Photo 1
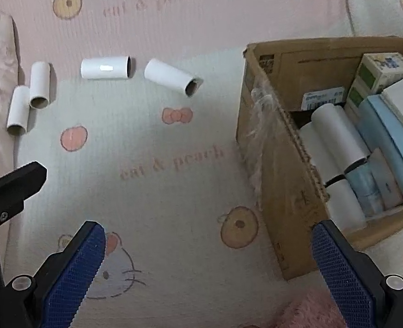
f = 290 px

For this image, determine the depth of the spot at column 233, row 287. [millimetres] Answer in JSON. {"answer_mm": 384}
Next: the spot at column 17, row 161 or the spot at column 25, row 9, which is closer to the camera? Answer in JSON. {"answer": "spot at column 25, row 9"}
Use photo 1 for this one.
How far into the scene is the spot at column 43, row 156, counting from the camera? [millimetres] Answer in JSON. {"answer_mm": 505}
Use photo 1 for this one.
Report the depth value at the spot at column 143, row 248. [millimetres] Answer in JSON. {"answer_mm": 422}
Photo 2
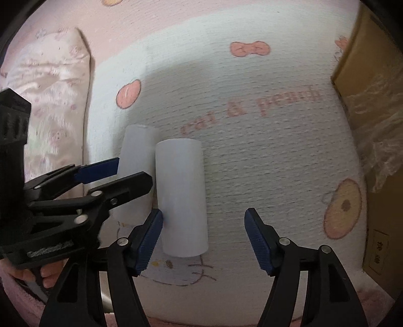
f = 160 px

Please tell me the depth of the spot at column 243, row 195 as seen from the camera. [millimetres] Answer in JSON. {"answer_mm": 146}
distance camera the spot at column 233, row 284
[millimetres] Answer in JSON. {"answer_mm": 140}
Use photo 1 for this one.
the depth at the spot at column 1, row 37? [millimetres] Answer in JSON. {"answer_mm": 419}
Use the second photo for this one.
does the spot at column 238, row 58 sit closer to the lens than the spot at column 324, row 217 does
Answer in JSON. {"answer": false}
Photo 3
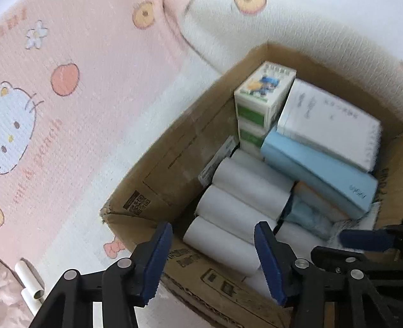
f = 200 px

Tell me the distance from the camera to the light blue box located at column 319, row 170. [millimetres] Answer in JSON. {"answer_mm": 194}
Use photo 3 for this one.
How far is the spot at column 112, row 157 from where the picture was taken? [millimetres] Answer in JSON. {"answer_mm": 395}
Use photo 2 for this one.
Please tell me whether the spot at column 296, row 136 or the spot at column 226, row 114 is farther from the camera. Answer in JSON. {"answer": "spot at column 226, row 114"}
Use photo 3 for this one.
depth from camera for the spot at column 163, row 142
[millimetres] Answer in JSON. {"answer_mm": 175}
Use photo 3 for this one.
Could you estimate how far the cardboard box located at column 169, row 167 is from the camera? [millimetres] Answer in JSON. {"answer_mm": 197}
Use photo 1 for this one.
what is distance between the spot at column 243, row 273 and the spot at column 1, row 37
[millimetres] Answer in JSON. {"answer_mm": 614}
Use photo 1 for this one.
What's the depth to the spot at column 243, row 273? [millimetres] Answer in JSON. {"answer_mm": 392}
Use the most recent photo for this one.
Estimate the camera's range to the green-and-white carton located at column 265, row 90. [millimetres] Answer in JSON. {"answer_mm": 212}
